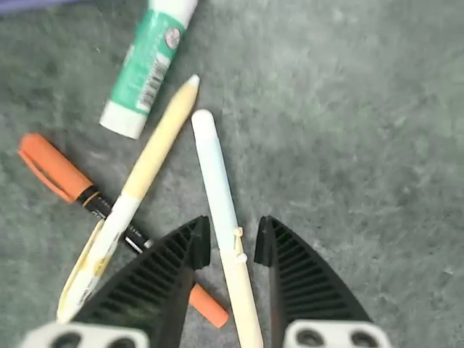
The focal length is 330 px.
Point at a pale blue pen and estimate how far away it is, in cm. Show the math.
Pixel: (217, 188)
Endpoints: (215, 232), (238, 226)
Size in pixels = √((238 − 215)² + (232 − 226)²) = 24 px
Actual size ≈ 1.2 cm
Distance = focal length × actual size / size in pixels = 330 × 1.2 / 24 = 16.5 cm
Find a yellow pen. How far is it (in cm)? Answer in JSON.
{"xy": [148, 170], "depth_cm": 15.8}
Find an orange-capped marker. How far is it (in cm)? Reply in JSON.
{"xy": [54, 167], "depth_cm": 16.1}
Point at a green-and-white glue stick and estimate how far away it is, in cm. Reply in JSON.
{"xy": [148, 68], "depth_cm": 15.1}
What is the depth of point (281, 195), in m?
0.168
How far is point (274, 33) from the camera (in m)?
0.164
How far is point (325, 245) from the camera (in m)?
0.169
